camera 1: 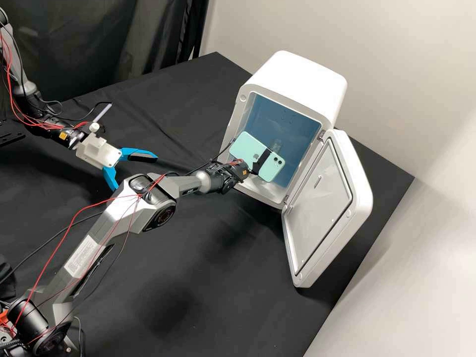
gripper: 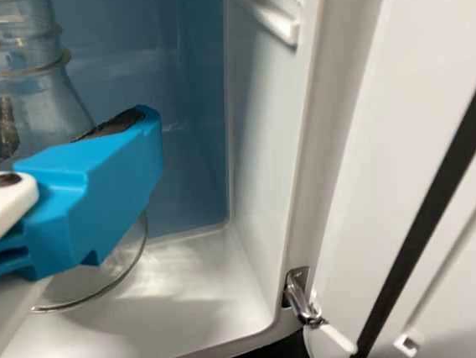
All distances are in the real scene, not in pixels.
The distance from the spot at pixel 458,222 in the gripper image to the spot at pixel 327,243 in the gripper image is 2.3 inches.
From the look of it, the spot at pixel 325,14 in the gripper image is 4.3 inches from the camera.
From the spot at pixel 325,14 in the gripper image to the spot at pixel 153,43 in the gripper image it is 8.3 inches.
